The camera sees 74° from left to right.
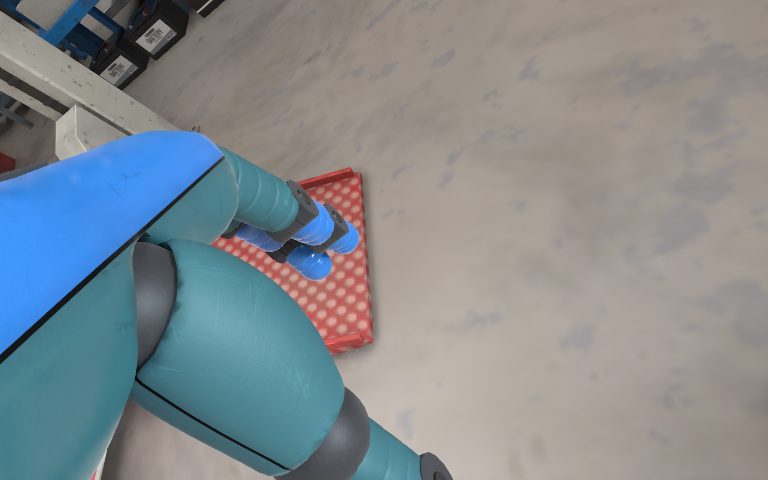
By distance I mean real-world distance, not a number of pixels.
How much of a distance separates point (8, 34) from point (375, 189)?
1196 millimetres

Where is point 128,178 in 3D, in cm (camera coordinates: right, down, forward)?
(-4.5, -1.1, 8.9)

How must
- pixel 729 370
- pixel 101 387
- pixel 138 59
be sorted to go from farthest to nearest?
pixel 138 59
pixel 729 370
pixel 101 387

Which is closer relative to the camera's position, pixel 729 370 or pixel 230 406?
pixel 230 406

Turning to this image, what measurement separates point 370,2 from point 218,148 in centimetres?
162.5

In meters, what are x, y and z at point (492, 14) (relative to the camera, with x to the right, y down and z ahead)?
(0.259, -0.539, 1.222)

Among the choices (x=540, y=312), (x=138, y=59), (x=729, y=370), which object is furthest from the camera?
(x=138, y=59)

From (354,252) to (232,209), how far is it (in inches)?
39.58

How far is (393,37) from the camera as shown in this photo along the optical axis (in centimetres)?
143.2

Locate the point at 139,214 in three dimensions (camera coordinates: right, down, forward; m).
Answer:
(-0.041, -0.004, 0.085)

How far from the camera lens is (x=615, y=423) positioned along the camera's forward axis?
704 millimetres

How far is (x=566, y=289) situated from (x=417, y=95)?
651 mm

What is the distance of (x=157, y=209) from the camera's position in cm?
9.0

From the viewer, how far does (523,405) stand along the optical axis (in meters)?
0.788

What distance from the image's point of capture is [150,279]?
79 mm

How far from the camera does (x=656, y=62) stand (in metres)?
0.905

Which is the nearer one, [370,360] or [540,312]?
[540,312]

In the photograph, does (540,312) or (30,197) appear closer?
(30,197)

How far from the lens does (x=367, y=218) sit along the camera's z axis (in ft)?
3.867

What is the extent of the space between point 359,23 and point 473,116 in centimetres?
66.5

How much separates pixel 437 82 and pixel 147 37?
192.4 centimetres

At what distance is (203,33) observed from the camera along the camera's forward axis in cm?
238.6

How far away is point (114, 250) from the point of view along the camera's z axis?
0.074 meters
